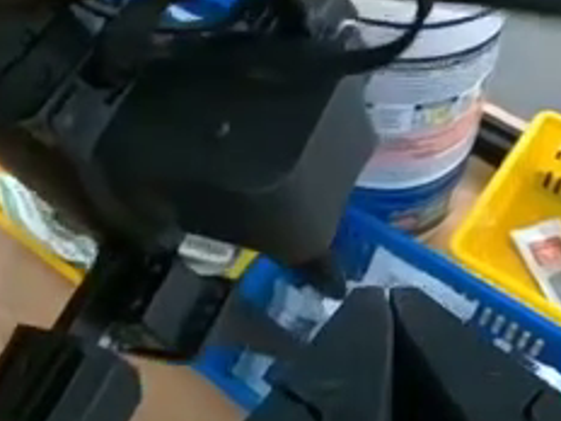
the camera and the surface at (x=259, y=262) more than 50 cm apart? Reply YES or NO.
NO

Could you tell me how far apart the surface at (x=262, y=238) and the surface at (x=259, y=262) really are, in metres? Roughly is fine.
0.18

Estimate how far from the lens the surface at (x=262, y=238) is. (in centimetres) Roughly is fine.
20

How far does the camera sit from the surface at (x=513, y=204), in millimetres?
454

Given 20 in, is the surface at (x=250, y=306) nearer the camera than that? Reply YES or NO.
YES

